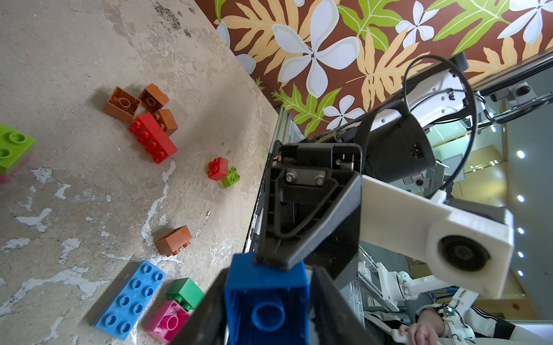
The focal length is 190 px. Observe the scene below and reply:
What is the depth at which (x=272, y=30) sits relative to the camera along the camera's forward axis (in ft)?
1.988

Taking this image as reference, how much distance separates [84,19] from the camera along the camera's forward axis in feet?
0.932

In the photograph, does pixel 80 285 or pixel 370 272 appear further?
pixel 370 272

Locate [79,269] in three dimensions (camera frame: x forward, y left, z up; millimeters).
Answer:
(196, 198, -95)

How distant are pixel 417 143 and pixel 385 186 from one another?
0.086 meters

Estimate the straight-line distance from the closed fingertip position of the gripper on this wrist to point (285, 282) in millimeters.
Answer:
25

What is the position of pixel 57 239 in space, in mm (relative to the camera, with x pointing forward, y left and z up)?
(191, 215, -65)

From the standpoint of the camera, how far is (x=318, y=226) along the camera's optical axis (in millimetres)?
95

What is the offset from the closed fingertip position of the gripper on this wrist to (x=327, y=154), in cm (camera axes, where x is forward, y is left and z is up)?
(5.4, -4.0, 6.1)

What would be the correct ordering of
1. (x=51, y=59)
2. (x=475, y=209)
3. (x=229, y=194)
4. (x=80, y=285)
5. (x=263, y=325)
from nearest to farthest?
1. (x=263, y=325)
2. (x=475, y=209)
3. (x=80, y=285)
4. (x=51, y=59)
5. (x=229, y=194)

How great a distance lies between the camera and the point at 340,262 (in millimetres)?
133

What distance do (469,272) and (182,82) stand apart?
465 mm

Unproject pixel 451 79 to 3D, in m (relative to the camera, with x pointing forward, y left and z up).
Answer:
(0.289, -0.265, 0.126)

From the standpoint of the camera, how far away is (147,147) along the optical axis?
0.283 metres

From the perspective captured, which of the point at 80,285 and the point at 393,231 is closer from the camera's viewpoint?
the point at 393,231

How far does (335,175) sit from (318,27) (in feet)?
1.993

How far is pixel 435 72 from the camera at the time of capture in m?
0.299

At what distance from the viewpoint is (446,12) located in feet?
1.647

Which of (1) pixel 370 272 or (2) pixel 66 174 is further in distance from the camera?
(1) pixel 370 272

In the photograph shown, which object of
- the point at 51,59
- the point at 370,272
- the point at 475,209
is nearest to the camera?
the point at 475,209

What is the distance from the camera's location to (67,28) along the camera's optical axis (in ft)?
0.859

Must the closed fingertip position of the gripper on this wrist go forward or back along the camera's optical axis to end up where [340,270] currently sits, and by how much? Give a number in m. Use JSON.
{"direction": "forward", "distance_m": 0.032}

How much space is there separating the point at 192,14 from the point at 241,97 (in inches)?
8.87

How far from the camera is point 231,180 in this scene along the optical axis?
14.97 inches

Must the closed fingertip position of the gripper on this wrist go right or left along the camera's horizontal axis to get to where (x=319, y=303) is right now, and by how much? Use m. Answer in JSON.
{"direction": "right", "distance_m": 0.019}

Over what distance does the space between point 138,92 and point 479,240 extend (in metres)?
0.416

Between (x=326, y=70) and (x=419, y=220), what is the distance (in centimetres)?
63.3
